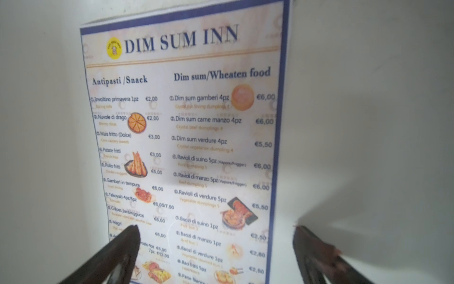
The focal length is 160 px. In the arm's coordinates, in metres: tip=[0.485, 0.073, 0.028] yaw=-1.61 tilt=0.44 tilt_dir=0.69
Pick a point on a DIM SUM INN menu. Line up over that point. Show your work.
DIM SUM INN menu: pixel (185, 69)
Going straight down, the gripper lands at: (224, 223)
Gap right in the picture ≈ -0.024 m
Gap up in the picture ≈ 0.090 m
Picture right, in the arm's axes = (cos(yaw), sin(yaw)) = (cos(-1.61), sin(-1.61)) = (-0.039, -0.999)
Picture up, in the arm's axes = (-sin(yaw), cos(yaw)) = (0.999, -0.039)
Move = gap right * picture right + gap up * picture up = -0.024 * (-0.039, -0.999) + 0.090 * (0.999, -0.039) = (0.091, 0.020) m
New position = tip + move = (0.485, 0.073) + (0.091, 0.020) = (0.576, 0.093) m
Distance to move = sqrt(0.091^2 + 0.020^2) = 0.093 m
Already lined up (within 0.02 m)? 0.093 >= 0.02, so no
